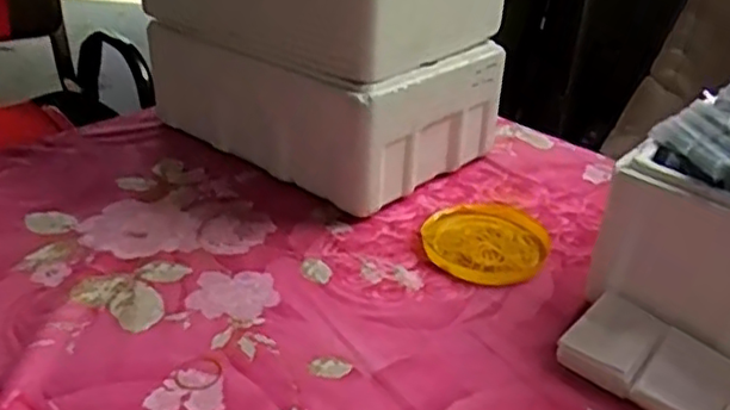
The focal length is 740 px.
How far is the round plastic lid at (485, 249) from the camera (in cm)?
80.7
